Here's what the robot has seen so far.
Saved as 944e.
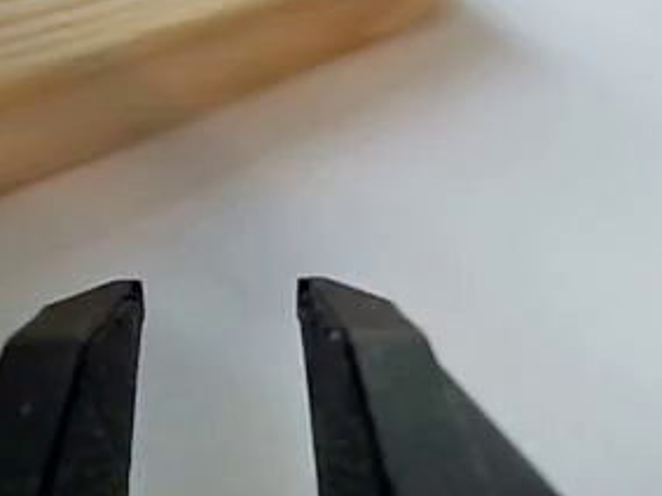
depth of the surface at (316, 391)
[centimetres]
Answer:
8.4 cm
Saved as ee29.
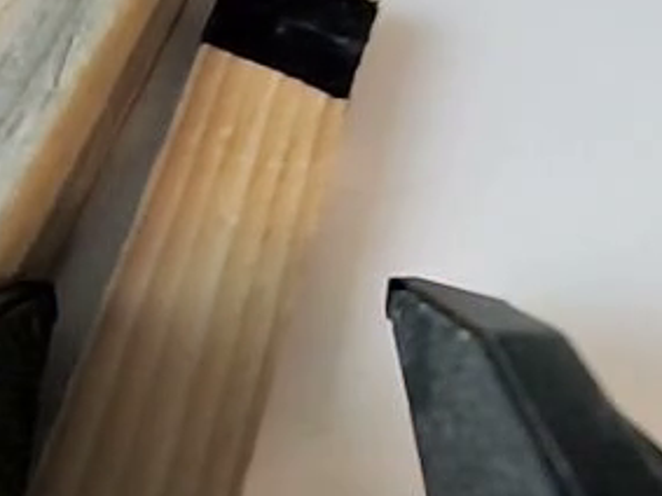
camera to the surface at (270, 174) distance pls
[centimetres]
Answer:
11.5 cm
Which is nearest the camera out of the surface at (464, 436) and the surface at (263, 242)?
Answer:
the surface at (464, 436)
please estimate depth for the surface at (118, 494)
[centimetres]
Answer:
8.9 cm
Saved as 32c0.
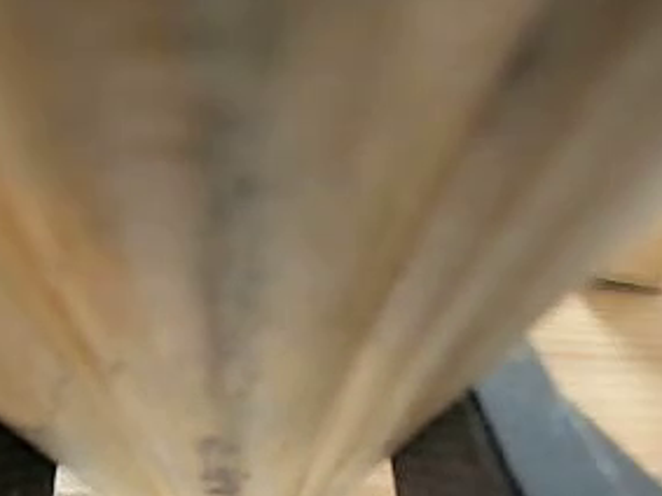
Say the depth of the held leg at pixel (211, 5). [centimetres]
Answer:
3.5 cm
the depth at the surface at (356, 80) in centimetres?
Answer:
3.8 cm
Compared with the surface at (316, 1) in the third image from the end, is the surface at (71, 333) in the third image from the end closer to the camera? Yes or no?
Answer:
yes
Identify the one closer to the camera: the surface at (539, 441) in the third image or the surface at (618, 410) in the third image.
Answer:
the surface at (539, 441) in the third image
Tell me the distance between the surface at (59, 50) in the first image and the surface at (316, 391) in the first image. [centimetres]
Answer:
8.5 cm
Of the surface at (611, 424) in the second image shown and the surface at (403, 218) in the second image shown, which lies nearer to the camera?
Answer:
the surface at (611, 424) in the second image shown
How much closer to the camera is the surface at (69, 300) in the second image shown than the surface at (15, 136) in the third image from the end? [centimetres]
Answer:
2.4 cm
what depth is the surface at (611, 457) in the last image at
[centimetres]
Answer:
6.6 cm
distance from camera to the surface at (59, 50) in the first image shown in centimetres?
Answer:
12.8 cm
